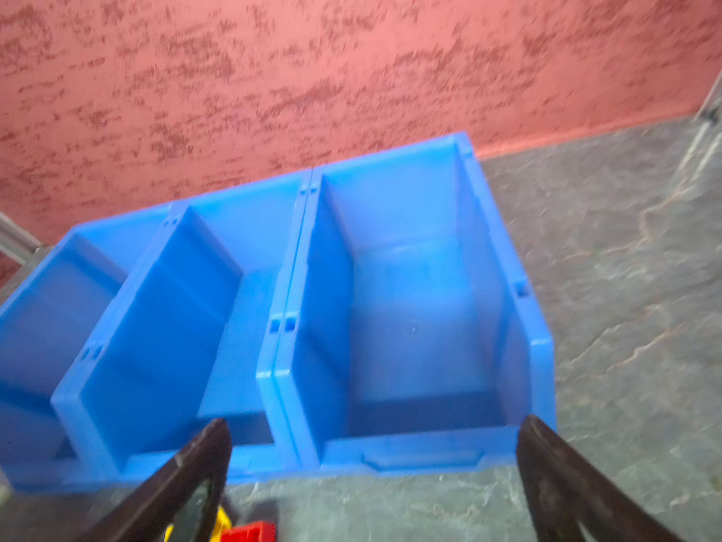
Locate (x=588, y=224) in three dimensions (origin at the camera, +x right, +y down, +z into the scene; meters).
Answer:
(0.242, -0.046, 0.314)

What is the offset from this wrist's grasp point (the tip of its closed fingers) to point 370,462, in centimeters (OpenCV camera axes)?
(0.4, 6.2, 9.5)

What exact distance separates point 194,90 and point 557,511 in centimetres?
51.4

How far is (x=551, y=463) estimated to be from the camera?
76 millimetres

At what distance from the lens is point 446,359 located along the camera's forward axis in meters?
0.265

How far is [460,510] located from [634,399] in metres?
0.146

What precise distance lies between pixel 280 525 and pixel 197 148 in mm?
470

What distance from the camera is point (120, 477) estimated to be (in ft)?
0.735

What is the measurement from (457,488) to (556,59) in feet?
1.472

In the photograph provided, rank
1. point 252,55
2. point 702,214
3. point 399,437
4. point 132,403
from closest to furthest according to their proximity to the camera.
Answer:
point 399,437 < point 132,403 < point 702,214 < point 252,55

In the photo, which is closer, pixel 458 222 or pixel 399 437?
pixel 399 437

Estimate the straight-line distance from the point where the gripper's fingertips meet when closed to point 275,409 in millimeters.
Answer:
107

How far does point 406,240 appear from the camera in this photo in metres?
0.356

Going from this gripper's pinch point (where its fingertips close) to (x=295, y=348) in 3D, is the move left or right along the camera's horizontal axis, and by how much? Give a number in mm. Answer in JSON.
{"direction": "left", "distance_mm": 41}

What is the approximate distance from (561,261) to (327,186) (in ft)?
0.802

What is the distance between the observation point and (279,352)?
0.185 meters

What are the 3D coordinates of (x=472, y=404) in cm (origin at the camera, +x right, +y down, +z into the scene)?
(8.8, 9.9, 24.0)

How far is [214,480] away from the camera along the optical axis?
0.088 metres

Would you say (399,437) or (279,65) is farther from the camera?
(279,65)

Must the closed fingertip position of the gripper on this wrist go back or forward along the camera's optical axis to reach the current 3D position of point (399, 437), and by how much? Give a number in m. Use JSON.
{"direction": "forward", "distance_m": 0.097}

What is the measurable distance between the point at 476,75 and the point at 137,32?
1.360 ft

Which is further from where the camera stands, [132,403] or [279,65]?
[279,65]

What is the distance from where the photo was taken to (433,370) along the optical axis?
0.263m

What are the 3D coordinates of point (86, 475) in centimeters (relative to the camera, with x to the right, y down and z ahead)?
(-20.0, 14.0, 23.1)

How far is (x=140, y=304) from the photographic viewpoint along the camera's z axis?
25.8cm

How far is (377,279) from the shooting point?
337 millimetres

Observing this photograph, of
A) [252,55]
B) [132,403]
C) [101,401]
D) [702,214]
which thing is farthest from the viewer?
[252,55]
